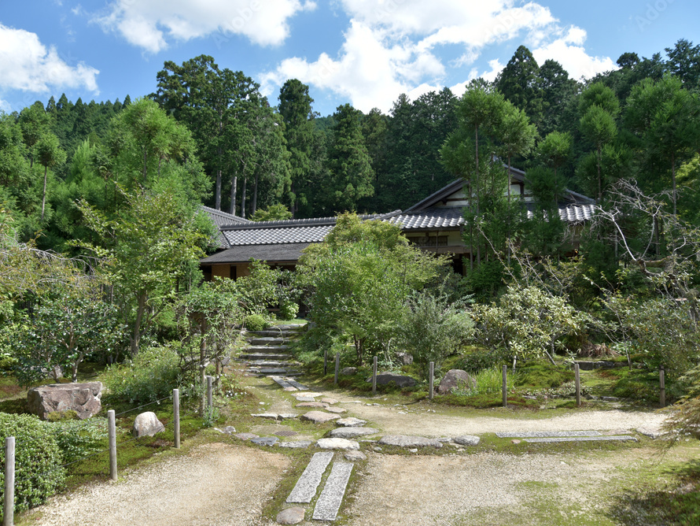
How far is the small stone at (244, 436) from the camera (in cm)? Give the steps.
Opposite edges: (235, 437), (258, 435)
True span ≈ 34.5 cm
Span in pixels = sqrt((258 - 235)^2 + (437 - 435)^2) = 23 px
Focal length ≈ 460 px
Distance = focal length * true span / span in pixels = 460 * 34.5 / 23 = 690.0 cm
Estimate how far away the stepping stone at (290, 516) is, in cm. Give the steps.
Opposite edges: (276, 515), (304, 515)
True span ≈ 26.4 cm
Span in pixels = 304 - 276 = 28 px
Distance = focal length * true span / span in pixels = 460 * 26.4 / 28 = 433.7 cm
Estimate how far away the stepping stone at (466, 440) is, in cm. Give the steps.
Opposite edges: (452, 438), (479, 441)
True span ≈ 37.6 cm
Span in pixels = sqrt((479 - 452)^2 + (441 - 438)^2) = 27 px
Distance = focal length * true span / span in pixels = 460 * 37.6 / 27 = 640.6 cm
